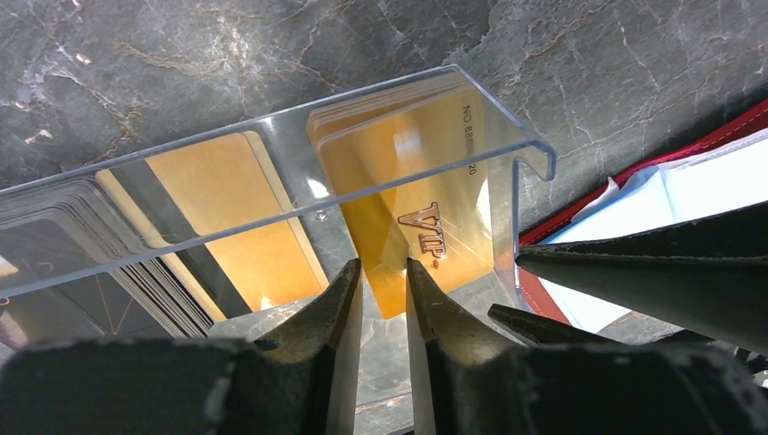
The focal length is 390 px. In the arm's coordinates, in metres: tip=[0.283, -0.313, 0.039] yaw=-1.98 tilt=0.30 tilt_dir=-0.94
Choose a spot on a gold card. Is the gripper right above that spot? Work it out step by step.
Gold card: pixel (422, 219)
Going straight down, the gripper lands at: (385, 267)
Gap right in the picture ≈ 0.014 m
Gap up in the picture ≈ 0.019 m
Picture right, in the arm's axes = (cos(yaw), sin(yaw)) = (cos(-1.98), sin(-1.98)) = (-0.398, -0.917)
Picture up, in the arm's axes = (-sin(yaw), cos(yaw)) = (0.917, -0.398)
Move = gap right · picture right + gap up · picture up = 0.014 · (-0.398, -0.917) + 0.019 · (0.917, -0.398) = (0.012, -0.020) m
Goal = tip + move = (0.283, -0.313) + (0.012, -0.020) = (0.295, -0.333) m
Length of the move = √(0.012² + (-0.020)²) = 0.023 m
Lined up (within 0.02 m)? 0.023 ≥ 0.02, so no
